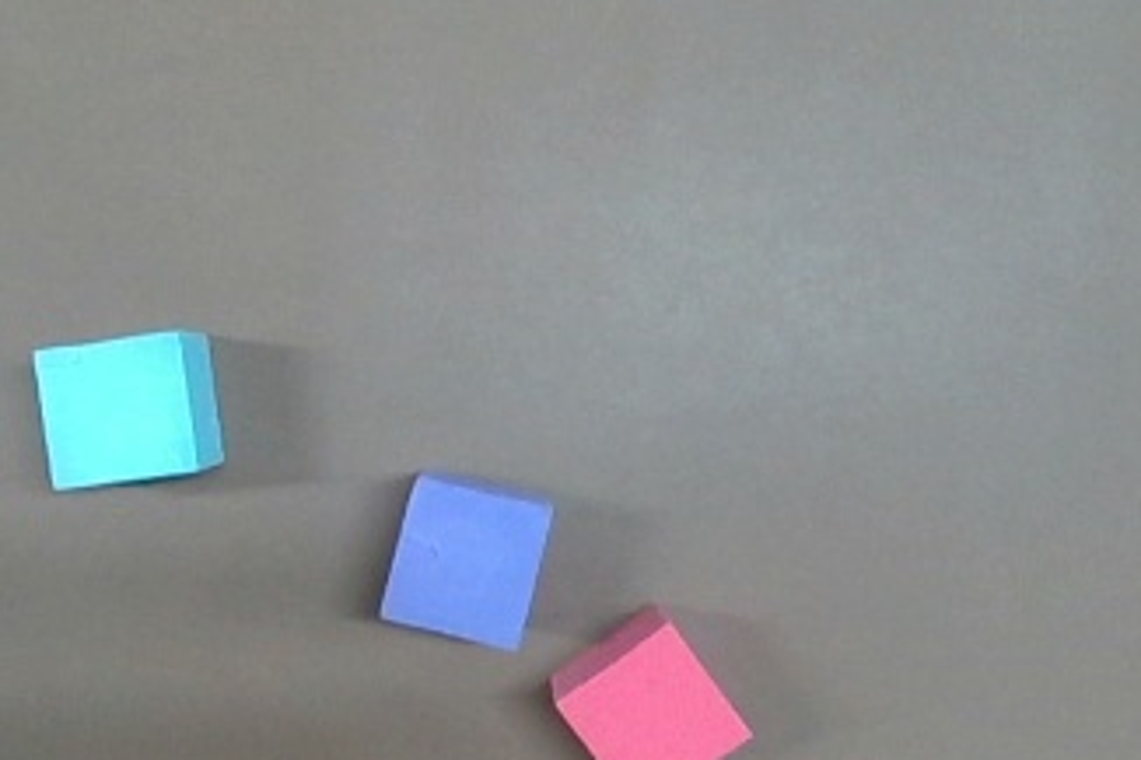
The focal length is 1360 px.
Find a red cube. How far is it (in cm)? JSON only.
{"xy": [645, 709], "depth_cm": 56.6}
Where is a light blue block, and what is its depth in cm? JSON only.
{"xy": [127, 408], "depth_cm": 55.6}
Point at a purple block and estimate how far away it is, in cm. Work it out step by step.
Position in the image: (467, 558)
Edges: (448, 635), (485, 485)
Span in the image = sqrt((485 - 448)^2 + (635 - 485)^2) = 154 px
True span: about 6.4 cm
Distance from the camera = focal length * true span / span in the image = 1360 * 6.4 / 154 = 56.5 cm
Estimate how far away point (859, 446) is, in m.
0.615
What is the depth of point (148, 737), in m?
0.625
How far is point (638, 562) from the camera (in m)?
0.619
